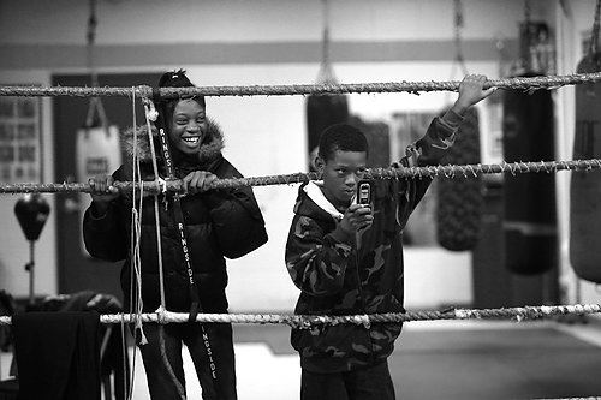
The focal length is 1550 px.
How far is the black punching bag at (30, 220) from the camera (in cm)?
777.2
